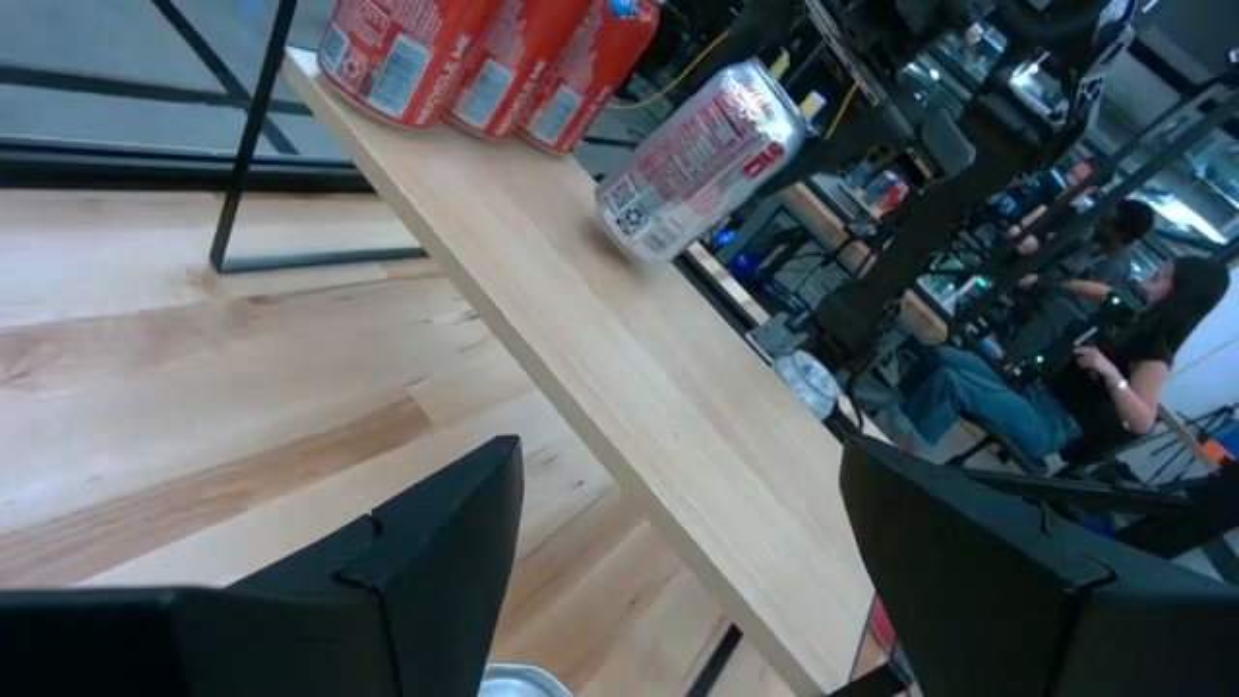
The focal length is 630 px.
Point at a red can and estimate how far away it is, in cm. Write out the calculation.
Position in the image: (397, 47)
Endpoints: (320, 63), (465, 63)
Apparent span = 465 − 320 = 145 px
True span ≈ 7.0 cm
Depth = focal length × true span ÷ apparent span = 630 × 7.0 ÷ 145 = 30.4 cm
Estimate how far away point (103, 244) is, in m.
0.371
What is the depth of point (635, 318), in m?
0.367
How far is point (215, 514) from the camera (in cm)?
30.1
